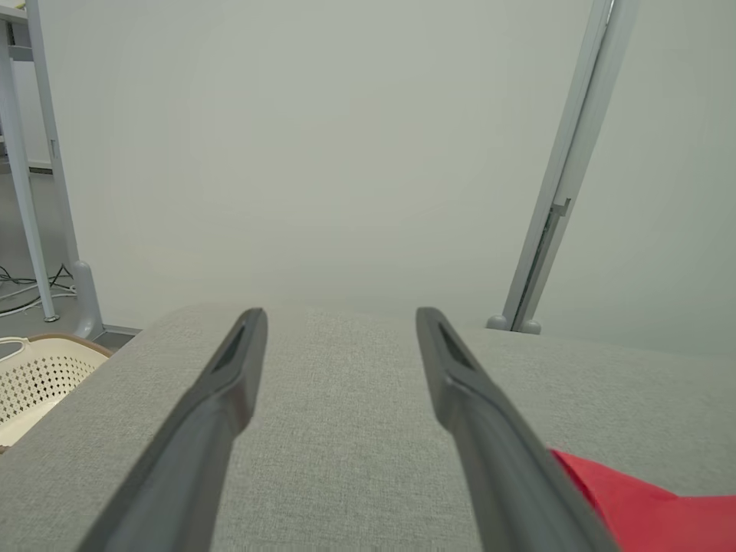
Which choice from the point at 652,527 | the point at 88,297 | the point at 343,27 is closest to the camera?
the point at 652,527

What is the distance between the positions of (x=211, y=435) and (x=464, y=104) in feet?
2.385

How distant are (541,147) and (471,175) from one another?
0.132 m

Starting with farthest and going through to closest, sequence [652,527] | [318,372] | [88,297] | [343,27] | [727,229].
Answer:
[88,297]
[727,229]
[343,27]
[318,372]
[652,527]

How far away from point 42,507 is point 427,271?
0.690 meters

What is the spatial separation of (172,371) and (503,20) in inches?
28.19

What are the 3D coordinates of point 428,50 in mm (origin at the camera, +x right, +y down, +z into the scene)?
(103, -384, 651)

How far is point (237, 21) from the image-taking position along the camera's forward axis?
640 millimetres

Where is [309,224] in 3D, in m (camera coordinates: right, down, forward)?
(-0.120, -0.107, 0.772)

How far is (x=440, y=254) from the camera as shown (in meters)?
0.781

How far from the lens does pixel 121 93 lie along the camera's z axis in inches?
27.16

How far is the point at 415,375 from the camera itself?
368 millimetres

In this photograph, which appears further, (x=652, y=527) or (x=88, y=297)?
(x=88, y=297)

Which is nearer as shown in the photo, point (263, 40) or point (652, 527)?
point (652, 527)

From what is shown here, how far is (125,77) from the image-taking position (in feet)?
2.229

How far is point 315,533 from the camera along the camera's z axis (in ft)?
0.695

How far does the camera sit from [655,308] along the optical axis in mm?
793

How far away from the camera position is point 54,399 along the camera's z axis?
770mm

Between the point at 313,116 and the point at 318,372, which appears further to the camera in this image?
the point at 313,116

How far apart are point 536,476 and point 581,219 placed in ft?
2.619

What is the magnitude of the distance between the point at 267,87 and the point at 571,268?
68.8cm

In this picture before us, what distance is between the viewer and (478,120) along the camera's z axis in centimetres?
68.8

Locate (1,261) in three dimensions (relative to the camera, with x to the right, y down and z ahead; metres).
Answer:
(-1.423, -0.058, 1.344)
